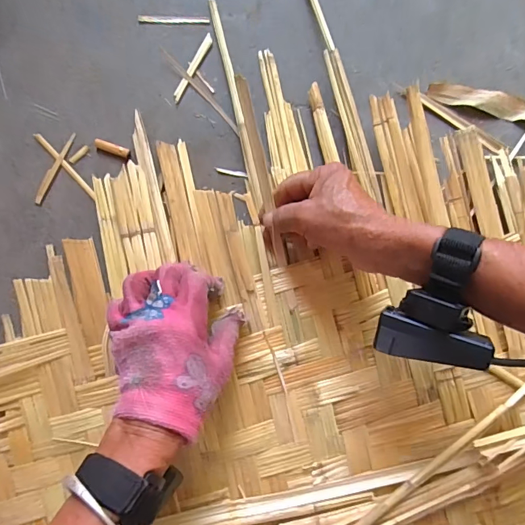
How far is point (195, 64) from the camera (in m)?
0.411
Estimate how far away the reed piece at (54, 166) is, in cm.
39.6
